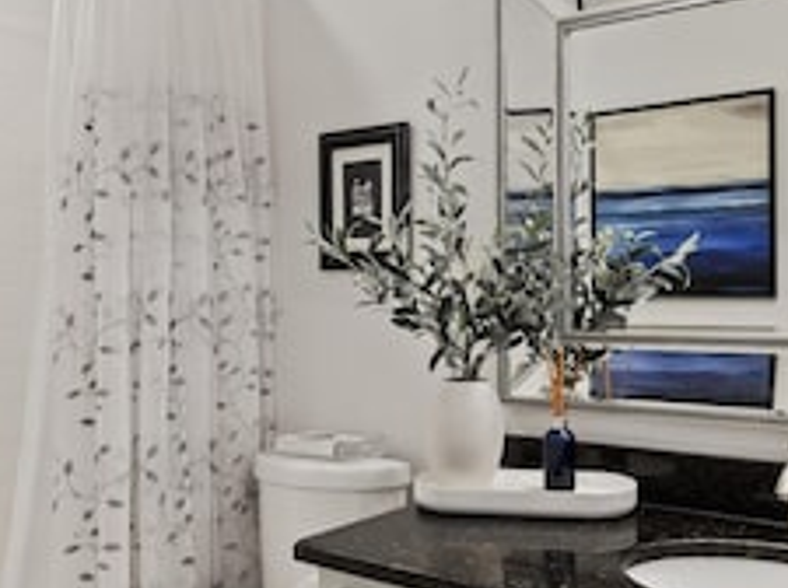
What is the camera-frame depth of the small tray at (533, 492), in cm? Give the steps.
Opposite edges: (410, 492), (638, 496)
Real size across the view ≈ 40.2 cm
Size in the image = √((638 − 410)² + (496 − 492)²) = 228 px
Focal length ≈ 910 px
Depth = focal length × real size / size in the image = 910 × 40.2 / 228 = 160.4 cm
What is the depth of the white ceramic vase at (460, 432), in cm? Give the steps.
Opposite edges: (464, 379), (464, 483)
Real size across the view ≈ 19.5 cm
Size in the image = 483 − 379 = 104 px
Depth = focal length × real size / size in the image = 910 × 19.5 / 104 = 170.6 cm
